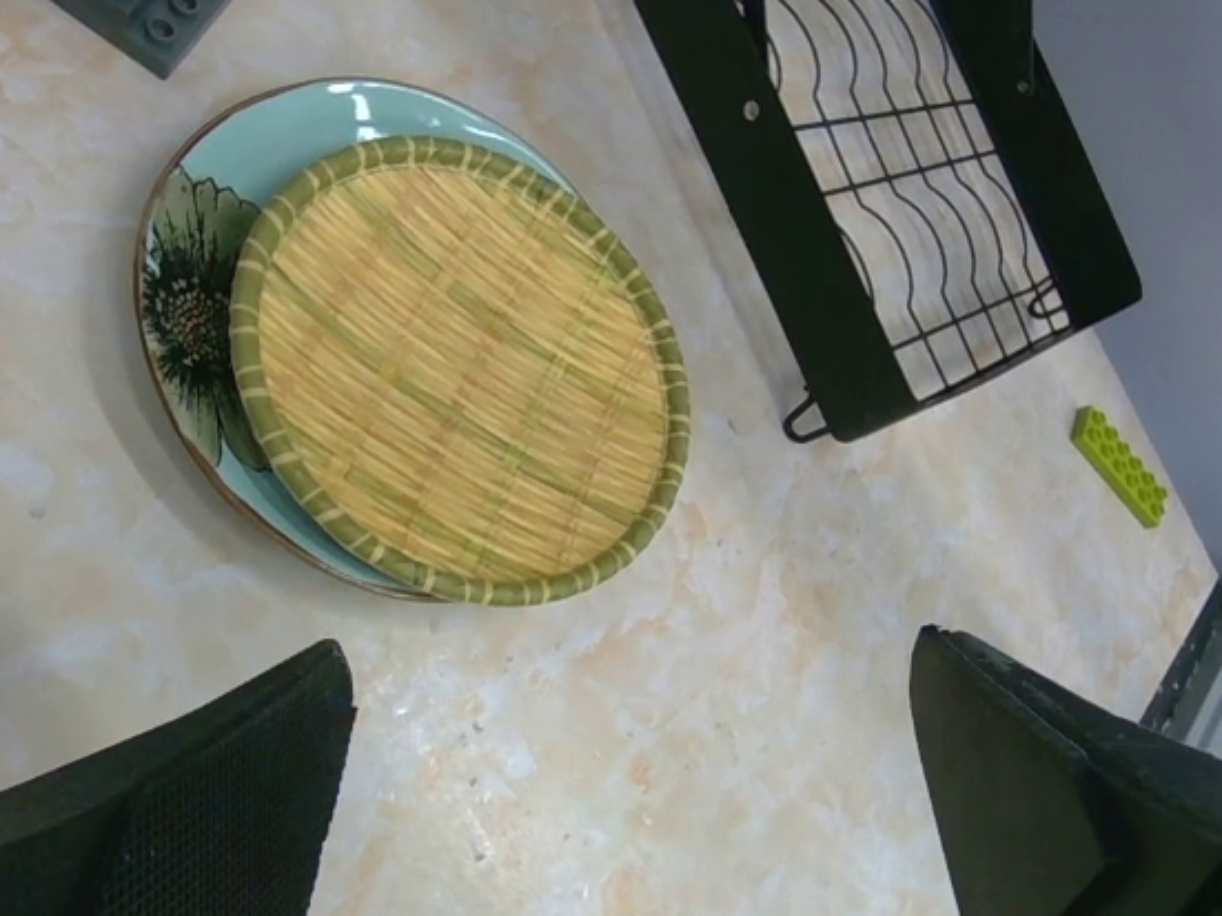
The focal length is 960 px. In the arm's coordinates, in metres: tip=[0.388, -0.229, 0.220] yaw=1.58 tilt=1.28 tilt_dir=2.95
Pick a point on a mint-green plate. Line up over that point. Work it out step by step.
Mint-green plate: at (304, 120)
Where the gripper would land: (297, 773)
Gap right in the picture ≈ -0.033 m
Gap up in the picture ≈ 0.223 m
Picture right, in the arm's axes = (cos(yaw), sin(yaw)) = (cos(1.58), sin(1.58)) = (-0.009, 1.000)
Picture up, in the arm's axes = (-sin(yaw), cos(yaw)) = (-1.000, -0.009)
Move = gap right × picture right + gap up × picture up = -0.033 × (-0.009, 1.000) + 0.223 × (-1.000, -0.009) = (-0.223, -0.035) m
Goal = tip + move = (0.388, -0.229) + (-0.223, -0.035) = (0.165, -0.264) m
Distance to move = √((-0.223)² + (-0.035)²) = 0.226 m
Lined up already (within 0.02 m)? 0.226 ≥ 0.02, so no
